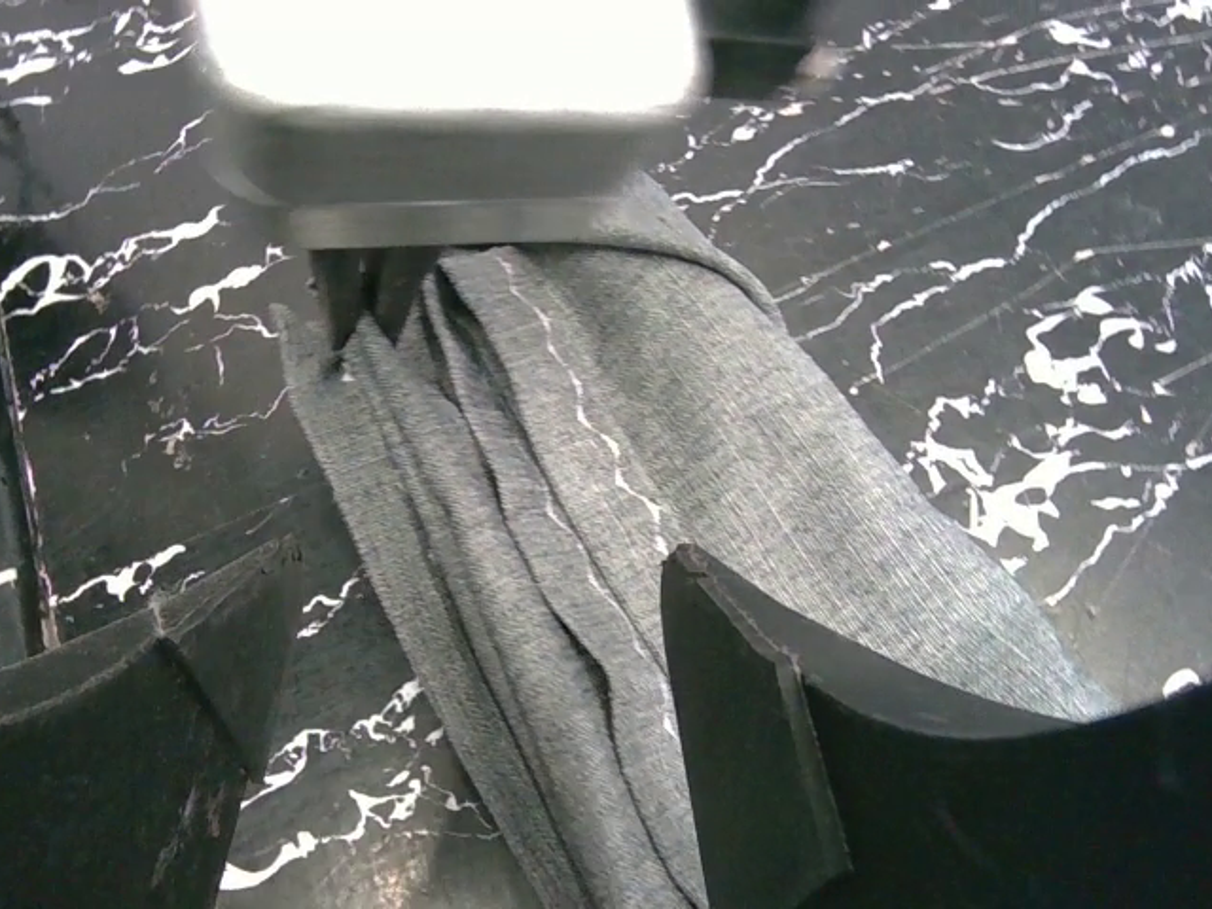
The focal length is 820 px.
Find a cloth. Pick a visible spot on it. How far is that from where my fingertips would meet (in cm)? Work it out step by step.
Where the fingertips would meet: pixel (474, 560), depth ≈ 14.9 cm
Cloth: pixel (597, 421), depth ≈ 24.1 cm
Forward = object depth − fingertip depth = 24.1 − 14.9 = 9.2 cm
Right of the fingertips ≈ 3.1 cm
Down from the fingertips ≈ -3.0 cm
Straight-line distance = √(forward² + right² + down²) = √(9.2² + 3.1² + (-3.0)²) = 10.2 cm
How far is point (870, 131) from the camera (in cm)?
30.0
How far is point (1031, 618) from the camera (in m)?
0.215
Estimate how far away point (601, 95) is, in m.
0.065
